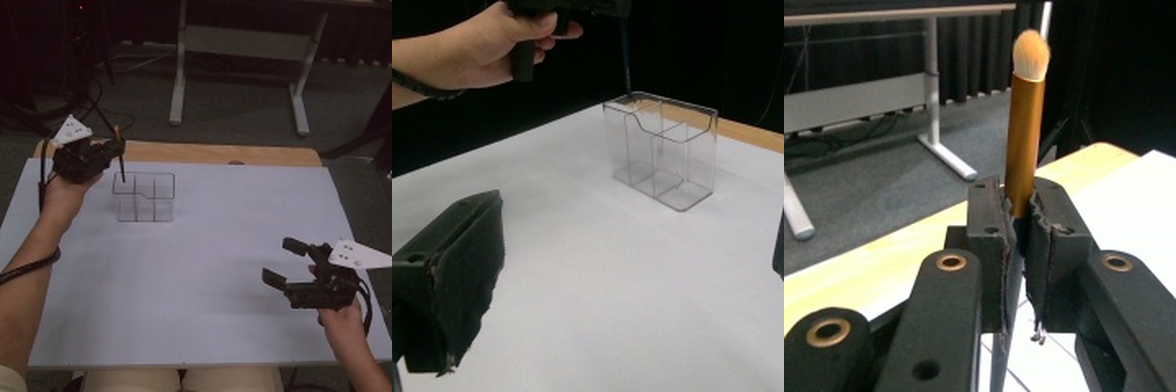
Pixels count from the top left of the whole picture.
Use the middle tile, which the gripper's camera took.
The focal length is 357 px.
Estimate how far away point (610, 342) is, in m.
0.271
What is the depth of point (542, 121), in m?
1.480
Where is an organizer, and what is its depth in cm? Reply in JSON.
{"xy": [662, 150], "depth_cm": 37.4}
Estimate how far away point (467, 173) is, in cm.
53.8
